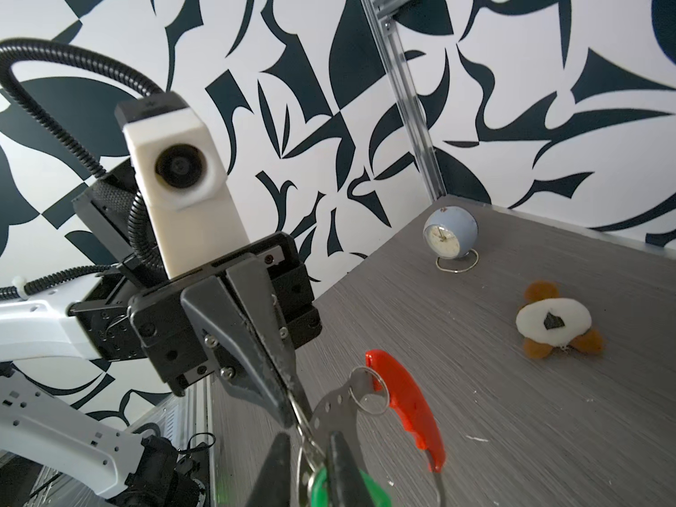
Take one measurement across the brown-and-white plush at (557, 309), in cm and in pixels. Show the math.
True size ≈ 8.5 cm
Edges: (556, 285), (561, 348)
Apparent size = √((561 − 556)² + (348 − 285)²) = 63 px
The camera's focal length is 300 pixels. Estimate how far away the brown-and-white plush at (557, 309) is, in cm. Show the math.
Depth = focal length × true size / apparent size = 300 × 8.5 / 63 = 40.5 cm
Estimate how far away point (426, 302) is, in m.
0.55
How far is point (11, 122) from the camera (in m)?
0.50
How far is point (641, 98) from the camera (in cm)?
35.7
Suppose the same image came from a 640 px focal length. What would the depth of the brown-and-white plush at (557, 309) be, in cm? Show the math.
Depth = focal length × true size / apparent size = 640 × 8.5 / 63 = 86.3 cm
